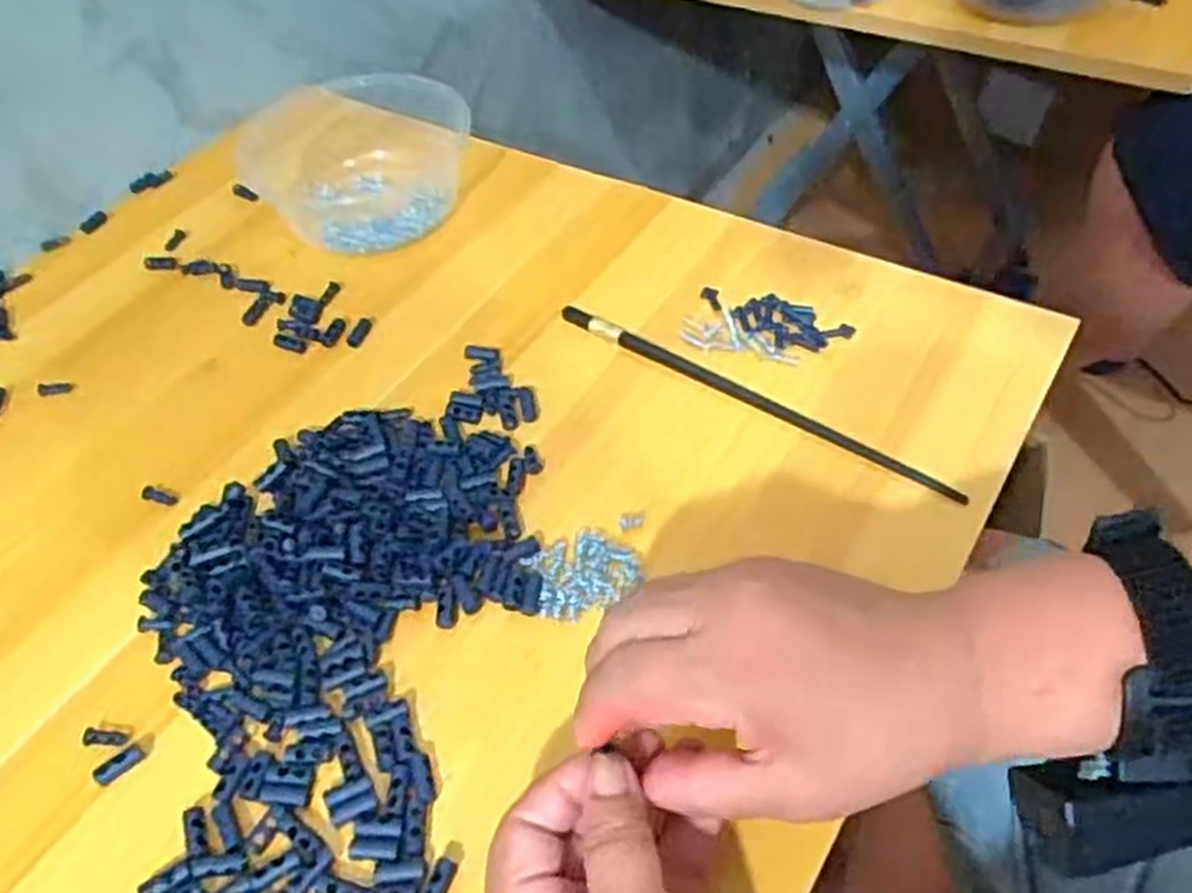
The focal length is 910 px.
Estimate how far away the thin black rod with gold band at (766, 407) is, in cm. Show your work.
Opposite edges: (563, 310), (968, 499)
Actual size ≈ 22.4 cm
Apparent size = √((968 - 563)² + (499 - 310)²) = 447 px
Distance from the camera = focal length × actual size / apparent size = 910 × 22.4 / 447 = 45.6 cm
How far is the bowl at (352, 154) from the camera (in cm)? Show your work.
Opposite edges: (235, 162), (462, 162)
Actual size ≈ 14.3 cm
Apparent size = 462 - 235 = 227 px
Distance from the camera = focal length × actual size / apparent size = 910 × 14.3 / 227 = 57.3 cm
